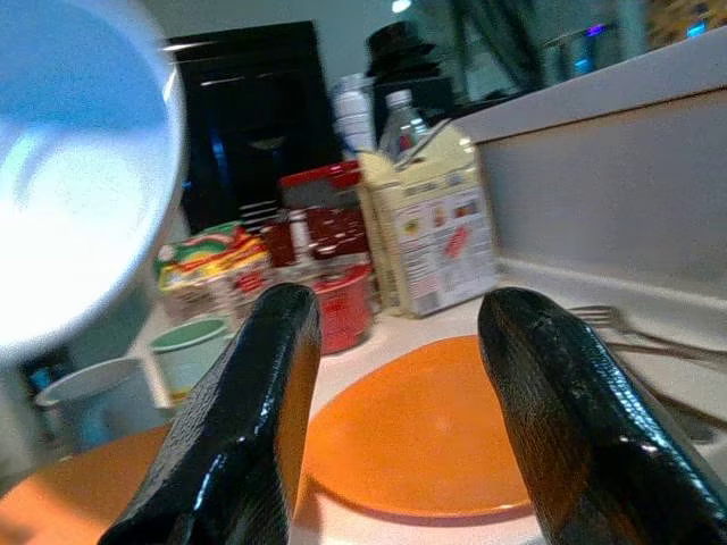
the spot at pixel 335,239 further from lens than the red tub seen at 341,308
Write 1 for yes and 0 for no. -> 1
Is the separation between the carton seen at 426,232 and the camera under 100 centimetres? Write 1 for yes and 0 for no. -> 1
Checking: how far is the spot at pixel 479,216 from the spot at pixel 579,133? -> 16.0 centimetres
